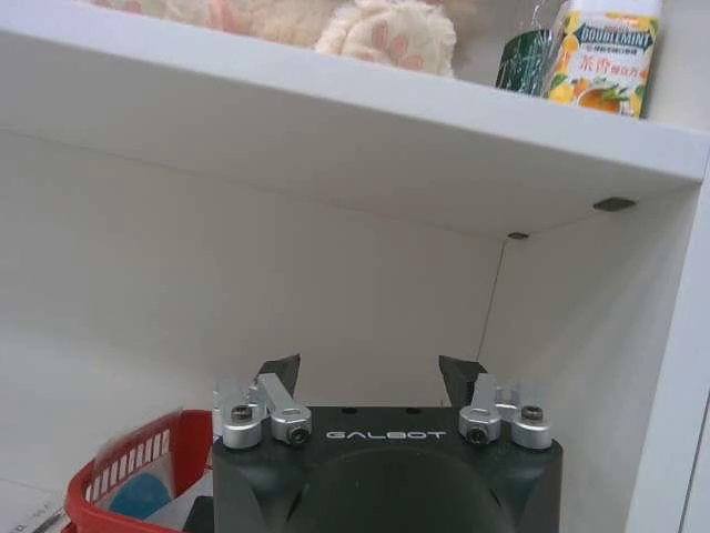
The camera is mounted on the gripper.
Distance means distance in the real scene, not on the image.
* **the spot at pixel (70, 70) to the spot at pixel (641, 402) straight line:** 28.5 centimetres
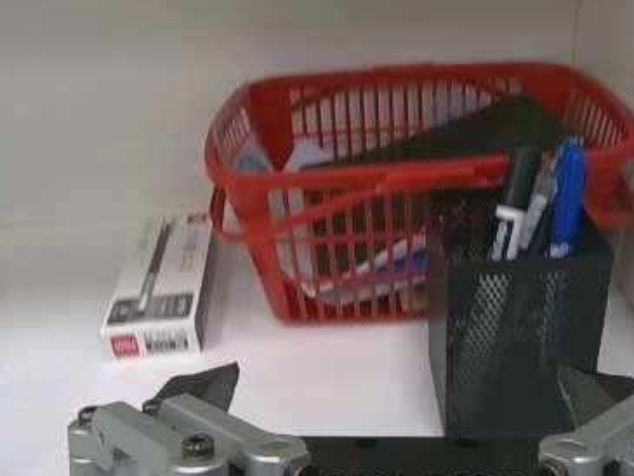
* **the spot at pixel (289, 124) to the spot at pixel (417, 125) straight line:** 9.8 centimetres
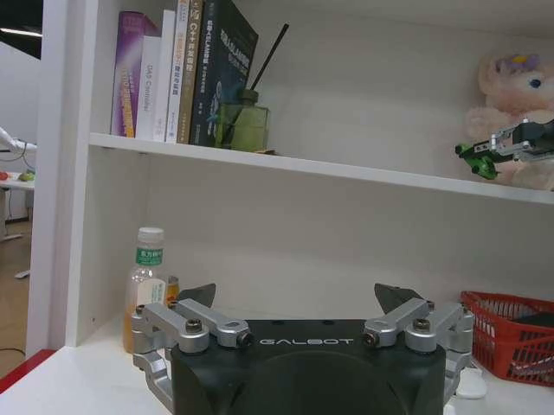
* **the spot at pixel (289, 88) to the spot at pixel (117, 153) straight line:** 37.3 centimetres
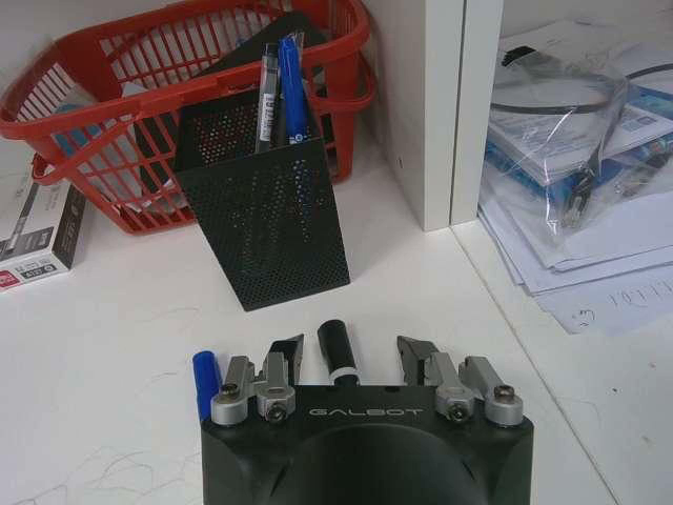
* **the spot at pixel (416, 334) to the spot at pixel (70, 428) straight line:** 20.4 centimetres
